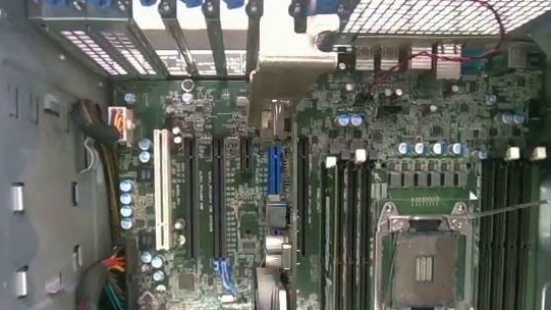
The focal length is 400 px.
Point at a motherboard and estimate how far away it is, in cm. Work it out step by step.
Location: (408, 169)
Edge pixels: (125, 241), (536, 232)
Apparent size = √((536 - 125)² + (241 - 232)²) = 411 px
Physical size ≈ 31.3 cm
Depth = focal length · physical size / apparent size = 400 · 31.3 / 411 = 30.5 cm
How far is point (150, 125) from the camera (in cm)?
29.3
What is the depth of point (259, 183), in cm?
29.9
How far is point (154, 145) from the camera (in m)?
0.291
